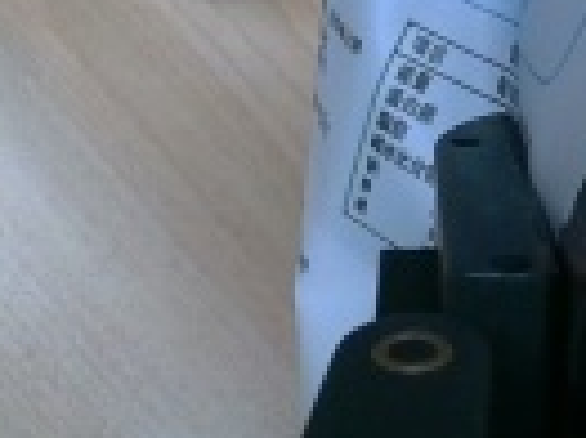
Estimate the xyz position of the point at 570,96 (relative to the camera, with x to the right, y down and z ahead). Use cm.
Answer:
(2.8, -1.3, 9.6)

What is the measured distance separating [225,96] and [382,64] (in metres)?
0.09

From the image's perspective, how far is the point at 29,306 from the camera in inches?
8.79

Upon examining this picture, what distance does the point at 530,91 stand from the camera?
0.348ft

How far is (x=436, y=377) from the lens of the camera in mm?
70

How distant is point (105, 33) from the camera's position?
227 millimetres

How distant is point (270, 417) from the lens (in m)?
0.21

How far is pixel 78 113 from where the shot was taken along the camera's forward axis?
0.23 meters

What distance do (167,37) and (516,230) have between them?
0.15 meters

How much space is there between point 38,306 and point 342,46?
0.11 m

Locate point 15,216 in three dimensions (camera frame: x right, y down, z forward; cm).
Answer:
(-6.0, -0.1, 22.6)

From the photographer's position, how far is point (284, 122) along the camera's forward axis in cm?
22.0

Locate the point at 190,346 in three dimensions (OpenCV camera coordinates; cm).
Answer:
(-2.1, 2.7, 21.8)

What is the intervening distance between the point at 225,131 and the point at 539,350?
5.85 inches

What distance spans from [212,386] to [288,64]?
7.3 cm

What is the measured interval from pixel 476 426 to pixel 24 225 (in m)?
0.17

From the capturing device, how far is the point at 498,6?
0.400ft

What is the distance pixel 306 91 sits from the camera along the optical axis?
220 millimetres
